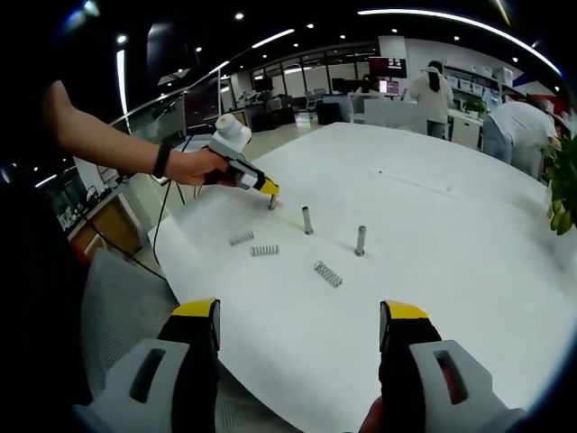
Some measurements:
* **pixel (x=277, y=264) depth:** 0.32 m
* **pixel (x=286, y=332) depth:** 0.22 m
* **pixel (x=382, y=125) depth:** 1.08 m
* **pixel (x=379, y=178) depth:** 0.49 m
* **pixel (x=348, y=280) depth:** 0.27 m
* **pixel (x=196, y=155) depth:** 0.30 m
